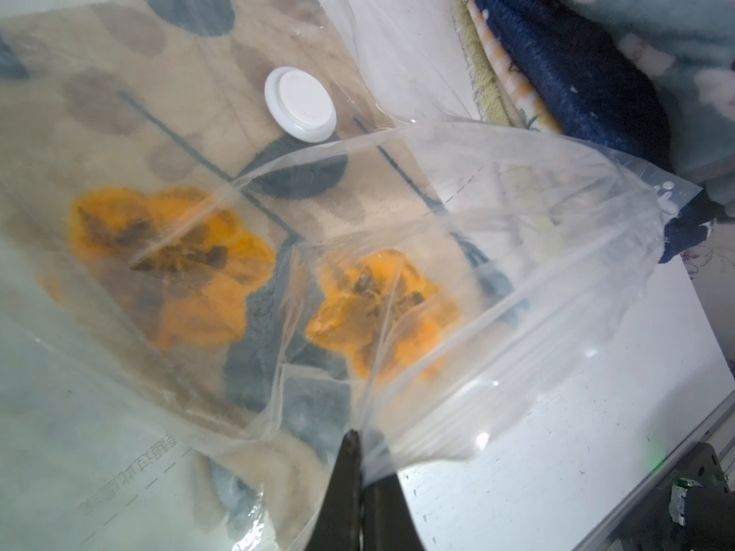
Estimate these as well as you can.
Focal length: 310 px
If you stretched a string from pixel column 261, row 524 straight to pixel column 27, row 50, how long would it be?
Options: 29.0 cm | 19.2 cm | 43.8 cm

29.0 cm

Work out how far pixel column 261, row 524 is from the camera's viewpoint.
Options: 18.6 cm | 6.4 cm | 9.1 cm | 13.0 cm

18.6 cm

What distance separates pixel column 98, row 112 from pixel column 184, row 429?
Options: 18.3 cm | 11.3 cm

18.3 cm

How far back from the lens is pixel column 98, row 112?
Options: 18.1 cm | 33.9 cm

18.1 cm

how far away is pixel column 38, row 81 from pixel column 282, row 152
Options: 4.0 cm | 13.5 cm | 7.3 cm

13.5 cm

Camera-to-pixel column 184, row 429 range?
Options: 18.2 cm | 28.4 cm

18.2 cm

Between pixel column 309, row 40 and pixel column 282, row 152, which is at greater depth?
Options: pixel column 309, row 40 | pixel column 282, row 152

pixel column 309, row 40

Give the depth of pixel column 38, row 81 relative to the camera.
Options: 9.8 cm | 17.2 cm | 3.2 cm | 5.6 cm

17.2 cm

